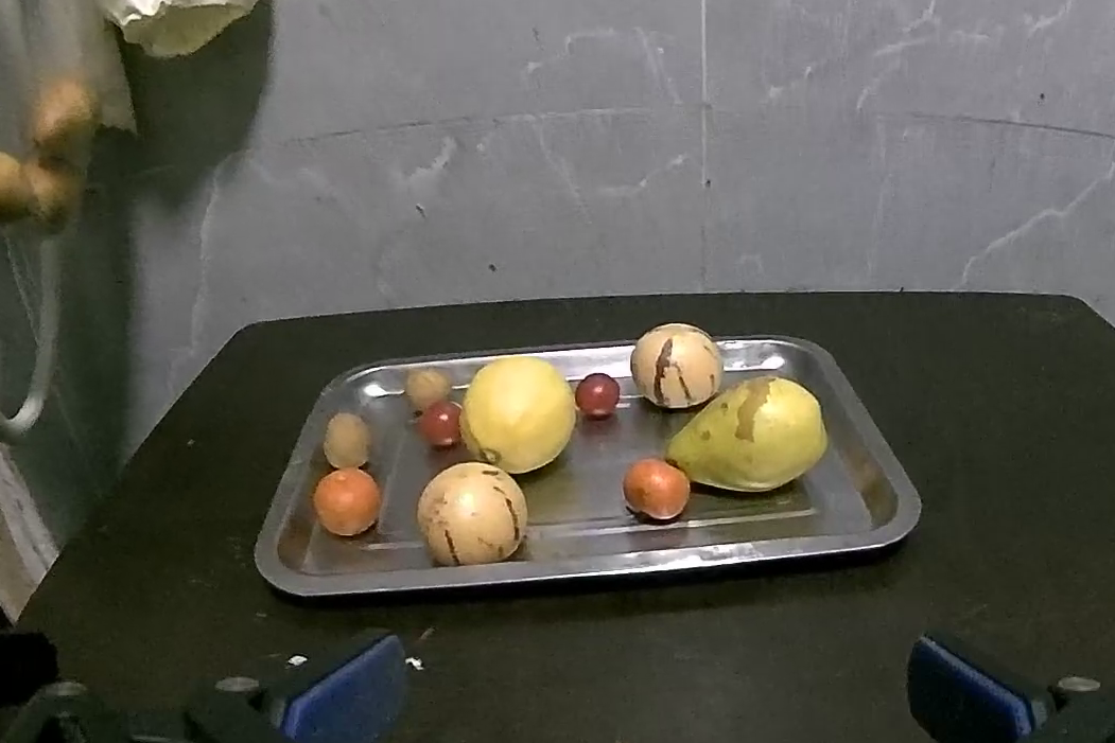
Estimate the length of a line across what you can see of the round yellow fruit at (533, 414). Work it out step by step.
Actual size ≈ 5.5 cm
Endpoints: (462, 414), (576, 414)
Apparent size = 576 - 462 = 114 px
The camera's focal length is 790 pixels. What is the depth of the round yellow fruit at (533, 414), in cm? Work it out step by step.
Distance from the camera = focal length · actual size / apparent size = 790 · 5.5 / 114 = 38.1 cm
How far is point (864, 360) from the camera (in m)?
0.492
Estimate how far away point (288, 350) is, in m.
0.527
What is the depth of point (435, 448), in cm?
41.5
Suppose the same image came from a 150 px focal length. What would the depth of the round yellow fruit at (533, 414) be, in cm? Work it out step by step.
Distance from the camera = focal length · actual size / apparent size = 150 · 5.5 / 114 = 7.2 cm
